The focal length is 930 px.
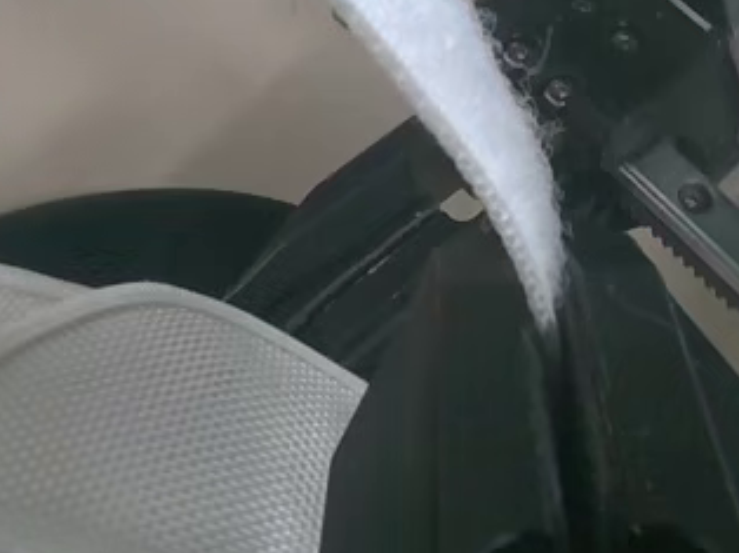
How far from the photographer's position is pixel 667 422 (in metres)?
0.06

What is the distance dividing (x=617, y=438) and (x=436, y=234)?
93 millimetres

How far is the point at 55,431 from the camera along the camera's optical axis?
0.355 feet

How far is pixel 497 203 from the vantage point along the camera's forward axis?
0.07m

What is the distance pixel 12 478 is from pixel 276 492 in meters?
0.03

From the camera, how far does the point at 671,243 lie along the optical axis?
0.15 metres

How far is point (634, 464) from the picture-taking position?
0.199 ft

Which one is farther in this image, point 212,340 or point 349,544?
point 212,340

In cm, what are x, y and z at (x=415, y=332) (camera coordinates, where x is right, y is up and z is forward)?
(0.4, -0.4, 7.0)

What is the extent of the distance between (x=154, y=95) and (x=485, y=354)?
0.617ft

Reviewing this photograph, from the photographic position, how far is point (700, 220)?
0.478 feet

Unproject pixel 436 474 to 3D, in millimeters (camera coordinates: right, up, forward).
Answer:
(5, -13, 61)

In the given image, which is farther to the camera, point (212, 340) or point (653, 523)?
point (212, 340)

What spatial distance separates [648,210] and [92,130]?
0.452ft

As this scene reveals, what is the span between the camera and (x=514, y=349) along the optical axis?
68 millimetres

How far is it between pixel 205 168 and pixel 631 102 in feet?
0.40

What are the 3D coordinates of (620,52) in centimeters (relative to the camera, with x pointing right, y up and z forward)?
(4.2, 3.7, 14.8)

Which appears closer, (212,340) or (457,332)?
(457,332)

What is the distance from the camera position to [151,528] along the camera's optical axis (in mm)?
99

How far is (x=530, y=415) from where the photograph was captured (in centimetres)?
6.4
